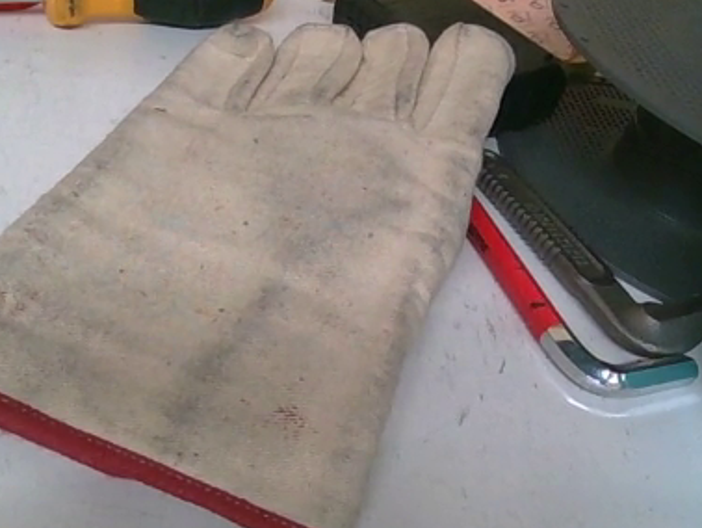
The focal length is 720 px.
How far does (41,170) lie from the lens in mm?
258

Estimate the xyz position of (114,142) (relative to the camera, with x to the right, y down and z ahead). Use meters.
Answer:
(-0.085, -0.044, 0.263)

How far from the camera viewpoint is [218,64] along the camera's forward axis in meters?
0.31

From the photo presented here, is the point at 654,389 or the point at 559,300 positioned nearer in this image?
the point at 654,389

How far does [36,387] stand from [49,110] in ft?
0.47

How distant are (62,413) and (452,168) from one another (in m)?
0.15

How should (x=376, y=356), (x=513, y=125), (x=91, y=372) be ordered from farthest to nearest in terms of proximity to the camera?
(x=513, y=125) > (x=376, y=356) > (x=91, y=372)

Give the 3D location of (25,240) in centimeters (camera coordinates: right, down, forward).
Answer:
(-9.9, -0.7, 21.9)

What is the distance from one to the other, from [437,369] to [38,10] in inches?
9.90

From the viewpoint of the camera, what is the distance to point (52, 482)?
0.17m

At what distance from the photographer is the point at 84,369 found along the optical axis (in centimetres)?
18.7

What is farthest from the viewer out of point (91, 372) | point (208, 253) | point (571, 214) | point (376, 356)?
point (571, 214)

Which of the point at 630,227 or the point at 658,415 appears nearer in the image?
the point at 658,415

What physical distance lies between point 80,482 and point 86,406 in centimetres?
1.9

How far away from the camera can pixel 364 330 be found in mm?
213

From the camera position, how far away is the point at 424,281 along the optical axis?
231mm

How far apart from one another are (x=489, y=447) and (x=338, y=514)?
63 millimetres

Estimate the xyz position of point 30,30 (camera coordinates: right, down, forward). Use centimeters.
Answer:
(-14.1, -10.2, 32.4)

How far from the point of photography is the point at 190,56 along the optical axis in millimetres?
314

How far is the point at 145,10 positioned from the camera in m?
0.34

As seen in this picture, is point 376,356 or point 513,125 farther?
point 513,125

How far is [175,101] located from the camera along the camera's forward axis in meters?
0.29
